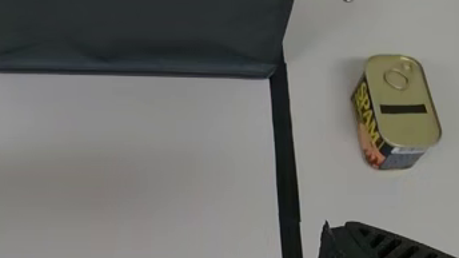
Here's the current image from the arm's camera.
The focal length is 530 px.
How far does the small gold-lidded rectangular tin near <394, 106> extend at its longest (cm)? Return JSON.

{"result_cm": 10.7}

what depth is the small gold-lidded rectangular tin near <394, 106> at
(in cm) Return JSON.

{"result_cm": 46.6}

